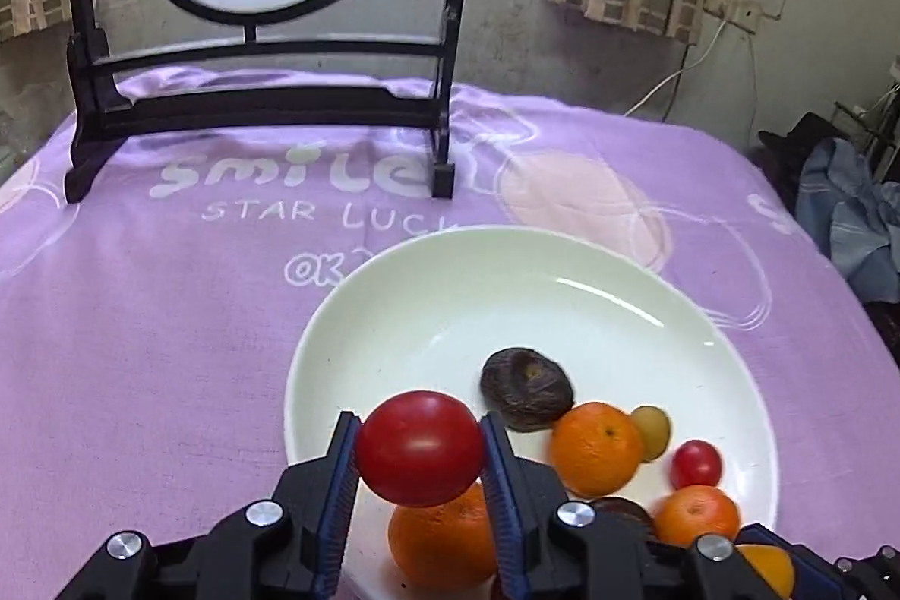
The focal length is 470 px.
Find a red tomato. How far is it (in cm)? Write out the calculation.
Location: (418, 443)
Opposite edges: (355, 448), (483, 448)
Apparent span = 483 - 355 = 128 px
True span: about 3.0 cm
Distance = focal length * true span / apparent span = 470 * 3.0 / 128 = 11.0 cm
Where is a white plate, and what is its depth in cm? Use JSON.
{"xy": [422, 314], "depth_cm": 26.1}
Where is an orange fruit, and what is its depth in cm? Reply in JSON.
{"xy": [595, 450], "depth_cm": 18.4}
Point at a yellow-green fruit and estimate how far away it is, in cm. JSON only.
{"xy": [654, 427], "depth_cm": 20.5}
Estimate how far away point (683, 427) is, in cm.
23.0
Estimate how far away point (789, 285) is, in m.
0.33
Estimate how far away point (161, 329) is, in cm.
24.7
